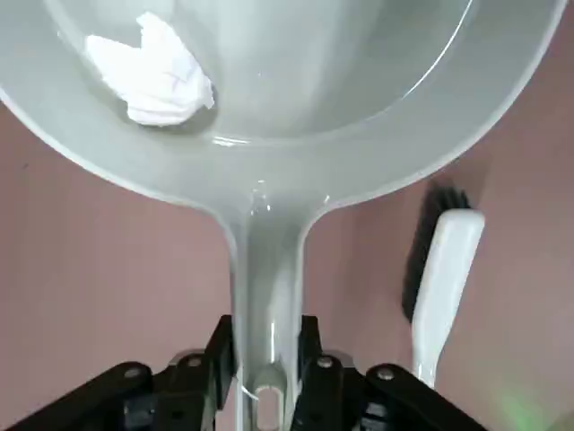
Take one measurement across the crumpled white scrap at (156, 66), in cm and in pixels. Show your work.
True size ≈ 4.0 cm
Endpoints: (116, 95), (185, 47)
Size in pixels = sqrt((185 - 116)^2 + (95 - 47)^2) = 84 px
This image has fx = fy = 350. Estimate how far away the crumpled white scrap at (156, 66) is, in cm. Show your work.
Distance = focal length * true size / size in pixels = 350 * 4.0 / 84 = 16.7 cm
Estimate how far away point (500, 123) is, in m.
0.30
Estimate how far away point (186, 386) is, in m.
0.10
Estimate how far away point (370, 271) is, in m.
0.37
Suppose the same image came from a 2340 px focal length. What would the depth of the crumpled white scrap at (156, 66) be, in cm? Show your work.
Distance = focal length * true size / size in pixels = 2340 * 4.0 / 84 = 111.4 cm
